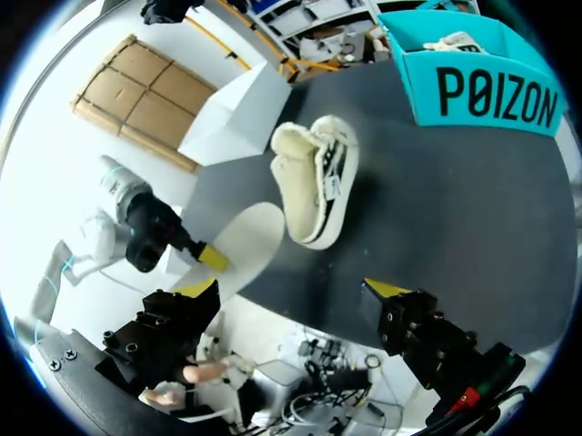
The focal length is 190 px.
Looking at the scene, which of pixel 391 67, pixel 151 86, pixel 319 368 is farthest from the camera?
pixel 151 86

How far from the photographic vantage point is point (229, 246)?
264mm

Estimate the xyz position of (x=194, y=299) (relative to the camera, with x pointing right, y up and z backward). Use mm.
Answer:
(-46, -40, -78)

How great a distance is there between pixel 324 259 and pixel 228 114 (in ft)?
2.61

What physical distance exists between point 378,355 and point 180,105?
207.0 cm

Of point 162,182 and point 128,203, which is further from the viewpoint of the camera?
point 162,182

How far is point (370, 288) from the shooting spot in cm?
8.9

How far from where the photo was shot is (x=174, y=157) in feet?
3.93

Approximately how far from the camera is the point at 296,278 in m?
0.33

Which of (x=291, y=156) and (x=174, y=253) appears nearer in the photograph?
(x=291, y=156)

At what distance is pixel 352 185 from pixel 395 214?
0.308ft

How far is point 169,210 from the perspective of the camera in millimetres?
248

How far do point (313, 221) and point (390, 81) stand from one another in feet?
1.31

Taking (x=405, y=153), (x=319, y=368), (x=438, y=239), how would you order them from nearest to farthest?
(x=438, y=239), (x=405, y=153), (x=319, y=368)

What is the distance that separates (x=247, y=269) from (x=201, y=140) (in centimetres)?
44.9

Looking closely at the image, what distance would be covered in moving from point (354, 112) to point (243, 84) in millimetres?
468

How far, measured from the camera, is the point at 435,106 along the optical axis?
21.4 centimetres

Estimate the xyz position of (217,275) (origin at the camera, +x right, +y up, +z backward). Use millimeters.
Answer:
(-101, -82, -244)

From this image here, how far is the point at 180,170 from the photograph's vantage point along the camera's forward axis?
135.7cm

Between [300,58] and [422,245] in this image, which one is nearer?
[422,245]

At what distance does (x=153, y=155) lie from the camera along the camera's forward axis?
3.825 ft

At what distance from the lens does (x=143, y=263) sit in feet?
0.72

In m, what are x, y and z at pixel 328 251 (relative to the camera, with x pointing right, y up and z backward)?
(0.062, -0.058, -0.309)
